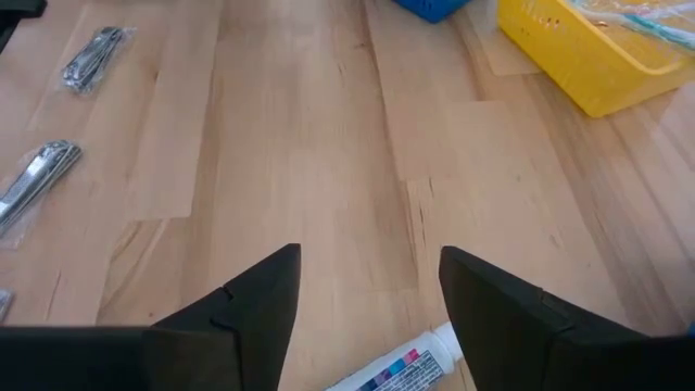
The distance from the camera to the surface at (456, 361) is 0.17m.
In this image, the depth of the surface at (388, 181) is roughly 0.24m.
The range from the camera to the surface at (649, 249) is 0.21m.
